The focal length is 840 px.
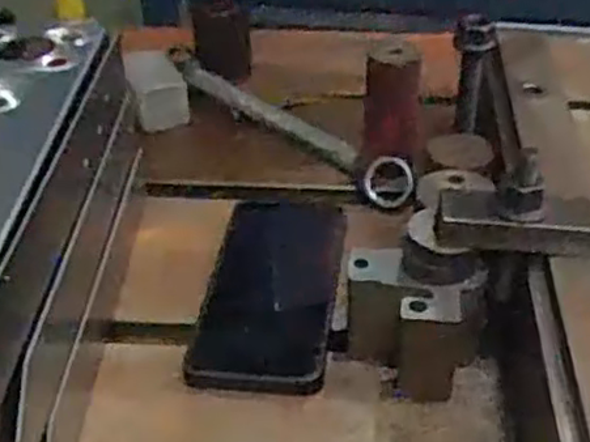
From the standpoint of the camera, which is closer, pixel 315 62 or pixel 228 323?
pixel 228 323

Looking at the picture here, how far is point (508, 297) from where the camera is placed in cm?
45.9

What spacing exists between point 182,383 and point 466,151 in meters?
0.235

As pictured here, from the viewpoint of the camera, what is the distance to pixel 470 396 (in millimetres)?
456

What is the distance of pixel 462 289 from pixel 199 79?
36.7cm

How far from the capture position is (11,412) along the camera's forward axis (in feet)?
1.165

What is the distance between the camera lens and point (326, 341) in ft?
1.600

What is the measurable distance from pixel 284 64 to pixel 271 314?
35.0 centimetres

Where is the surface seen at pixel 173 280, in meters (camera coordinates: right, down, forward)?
(-0.077, 0.038, 0.534)

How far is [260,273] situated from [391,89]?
168 mm

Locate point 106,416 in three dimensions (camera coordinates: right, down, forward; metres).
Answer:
(-0.101, 0.105, 0.454)

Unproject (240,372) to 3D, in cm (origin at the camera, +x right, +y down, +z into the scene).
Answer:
(-3.1, 8.5, 47.5)

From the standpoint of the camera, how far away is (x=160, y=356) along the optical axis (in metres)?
0.485

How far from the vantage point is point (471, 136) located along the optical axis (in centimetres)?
55.8

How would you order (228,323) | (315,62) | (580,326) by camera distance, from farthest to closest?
(315,62), (228,323), (580,326)

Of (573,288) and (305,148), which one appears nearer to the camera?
(573,288)

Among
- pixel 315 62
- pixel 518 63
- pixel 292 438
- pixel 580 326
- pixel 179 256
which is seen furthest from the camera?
pixel 315 62

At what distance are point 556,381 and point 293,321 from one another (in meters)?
0.174

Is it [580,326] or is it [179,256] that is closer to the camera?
[580,326]

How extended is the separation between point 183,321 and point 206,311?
0.046 ft

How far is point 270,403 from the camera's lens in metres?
0.459

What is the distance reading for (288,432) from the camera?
44.3cm

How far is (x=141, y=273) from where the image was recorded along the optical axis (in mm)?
546
